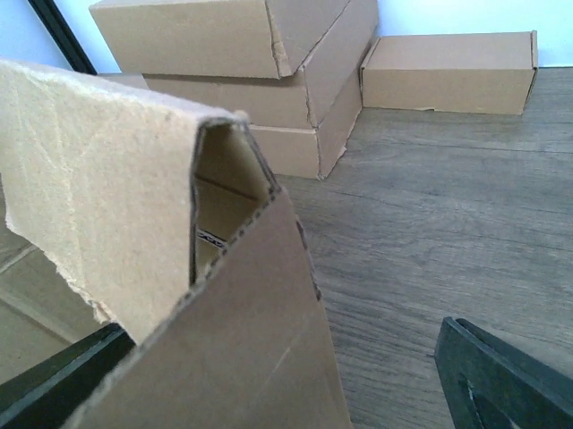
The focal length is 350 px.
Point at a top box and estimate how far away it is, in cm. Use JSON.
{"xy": [195, 37], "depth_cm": 28.6}
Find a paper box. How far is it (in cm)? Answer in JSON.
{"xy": [295, 102], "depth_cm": 31.3}
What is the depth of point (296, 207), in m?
0.356
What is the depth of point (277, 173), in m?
0.396
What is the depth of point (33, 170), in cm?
8.7
